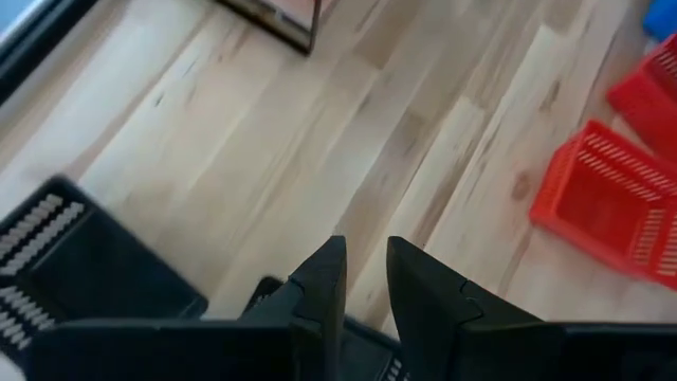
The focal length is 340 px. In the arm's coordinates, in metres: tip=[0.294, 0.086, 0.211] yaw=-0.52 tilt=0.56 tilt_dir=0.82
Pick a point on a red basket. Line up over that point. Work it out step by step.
Red basket: pixel (605, 204)
Going straight down, the gripper lands at: (319, 258)
Gap right in the image: about 0.325 m
Gap up in the image: about 0.058 m
Image right, in the arm's axes = (cos(yaw), sin(yaw)) = (cos(-0.52), sin(-0.52)) = (0.868, -0.497)
Image up, in the arm's axes = (-sin(yaw), cos(yaw)) = (0.497, 0.868)
Move = gap right * image right + gap up * image up = 0.325 * (0.868, -0.497) + 0.058 * (0.497, 0.868) = (0.311, -0.111) m
New position = tip + move = (0.294, 0.086) + (0.311, -0.111) = (0.605, -0.025) m
Length of the move = sqrt(0.311^2 + (-0.111)^2) = 0.330 m
Lined up before moving (within 0.02 m)? 0.330 >= 0.02, so no
